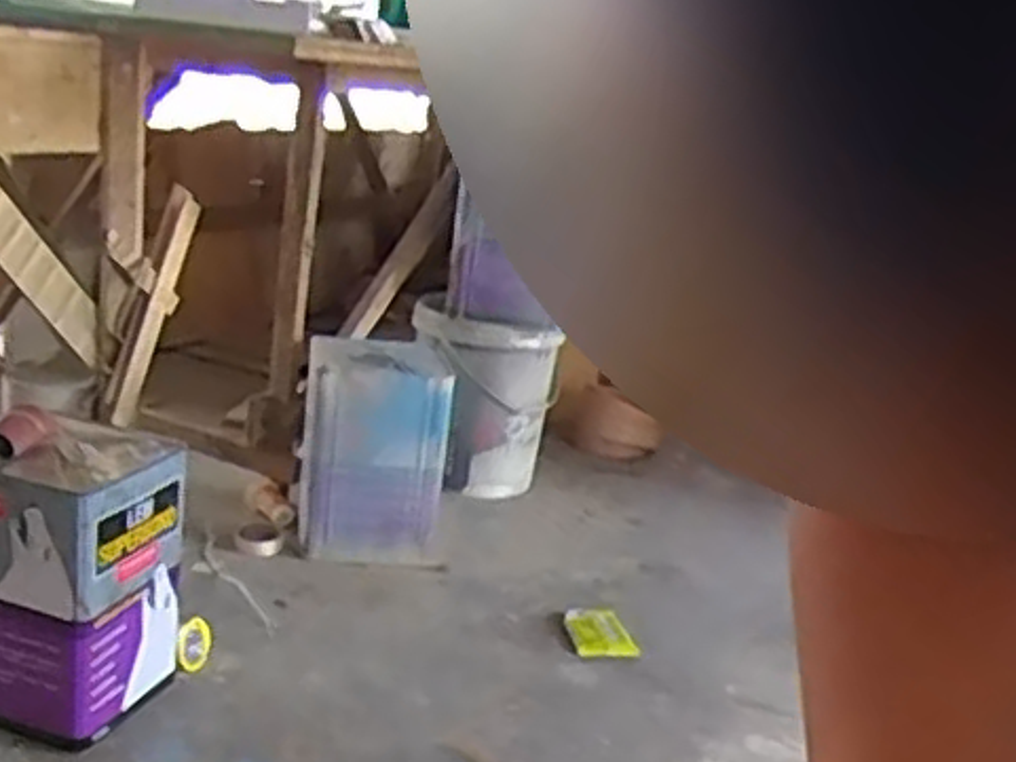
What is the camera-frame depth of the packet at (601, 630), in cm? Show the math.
Opposite edges: (563, 614), (640, 656)
Actual size across the line of sight ≈ 14.2 cm
Size in pixels = √((640 - 563)² + (656 - 614)²) = 88 px
Focal length ≈ 1180 px
Depth = focal length × actual size / size in pixels = 1180 × 14.2 / 88 = 190.4 cm
